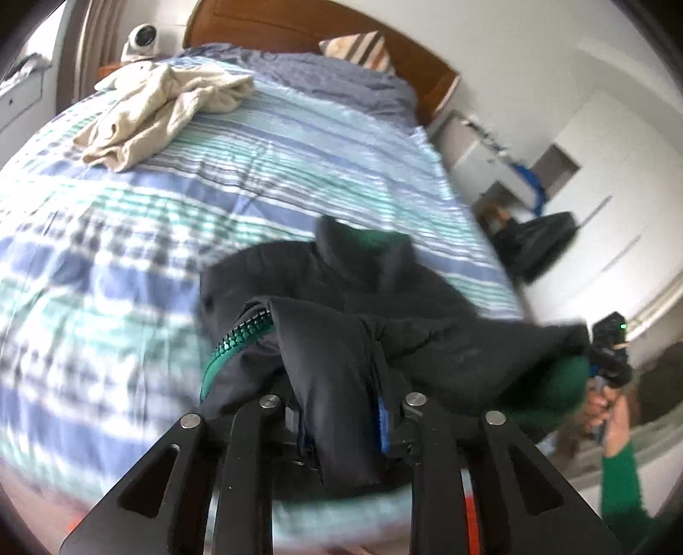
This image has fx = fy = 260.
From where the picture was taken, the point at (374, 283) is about 36.5 centimeters away.
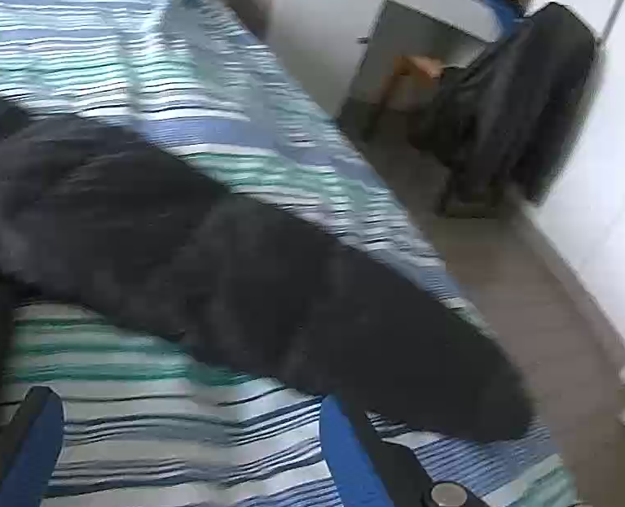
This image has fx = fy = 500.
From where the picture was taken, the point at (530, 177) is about 181.1 centimeters away.
